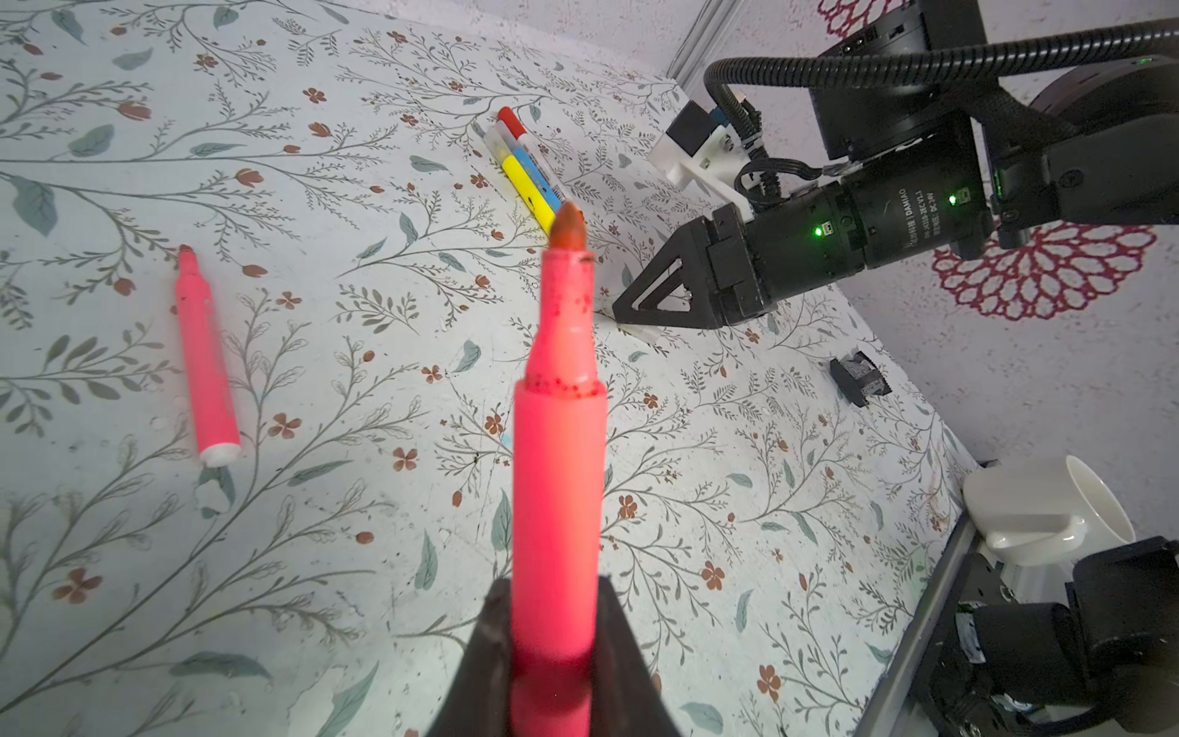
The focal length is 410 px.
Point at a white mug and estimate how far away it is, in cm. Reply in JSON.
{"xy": [1046, 510], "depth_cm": 39.5}
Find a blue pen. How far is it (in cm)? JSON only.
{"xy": [522, 155], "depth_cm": 39.9}
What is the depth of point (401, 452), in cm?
23.5
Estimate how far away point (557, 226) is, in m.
0.063
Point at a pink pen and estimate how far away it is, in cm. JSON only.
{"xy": [218, 446], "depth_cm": 18.9}
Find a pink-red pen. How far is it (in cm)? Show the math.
Location: (559, 416)
Endpoints: (514, 468), (603, 472)
Size in pixels = √((603 − 514)² + (472 − 468)²) = 89 px
Actual size ≈ 1.4 cm
Depth = focal length × actual size ÷ size in pixels = 410 × 1.4 ÷ 89 = 6.4 cm
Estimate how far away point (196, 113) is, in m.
0.284
